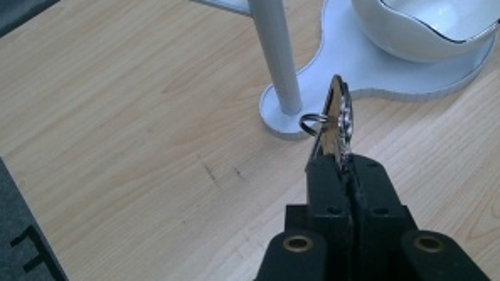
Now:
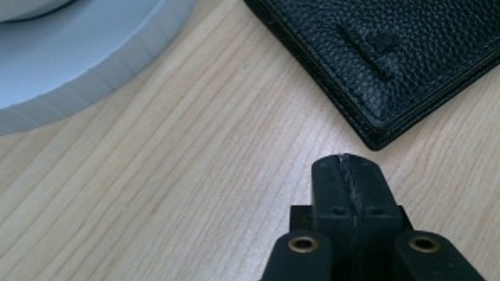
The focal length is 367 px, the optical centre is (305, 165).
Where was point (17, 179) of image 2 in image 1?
[403, 121]
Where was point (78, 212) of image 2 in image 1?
[429, 142]
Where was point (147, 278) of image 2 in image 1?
[457, 174]
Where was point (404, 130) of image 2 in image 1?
out of view
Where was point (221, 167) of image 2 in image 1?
[491, 141]
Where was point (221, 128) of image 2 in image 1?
[492, 125]
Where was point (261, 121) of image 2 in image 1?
out of view
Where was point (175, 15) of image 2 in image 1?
[479, 70]
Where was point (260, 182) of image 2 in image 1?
out of view
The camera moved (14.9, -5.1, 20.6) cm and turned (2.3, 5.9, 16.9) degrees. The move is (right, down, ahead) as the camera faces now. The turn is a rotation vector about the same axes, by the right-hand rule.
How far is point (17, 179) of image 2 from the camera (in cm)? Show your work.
Match in image 1: (403, 121)
Lens distortion: small
Corrected for the turn = (403, 121) rotated by (-2.3, -5.9, -16.9) degrees = (349, 116)
Shift in x = 349 − 17 = 332 px
Pixels from centre = 349 − 305 = 44 px
Depth = (focal length × move right − pixels from centre × move ahead) / shift = (367 × 14.9 − 44 × 20.6) / 332 = (5468.3 − 906.4) / 332 = 4561.9 / 332 = 13.7 cm
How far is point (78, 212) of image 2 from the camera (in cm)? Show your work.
Match in image 1: (429, 142)
Lens distortion: small
Corrected for the turn = (429, 142) rotated by (-2.3, -5.9, -16.9) degrees = (379, 128)
Shift in x = 379 − 78 = 301 px
Pixels from centre = 379 − 305 = 74 px
Depth = (focal length × move right − pixels from centre × move ahead) / shift = (367 × 14.9 − 74 × 20.6) / 301 = (5468.3 − 1524.4) / 301 = 3943.9 / 301 = 13.1 cm
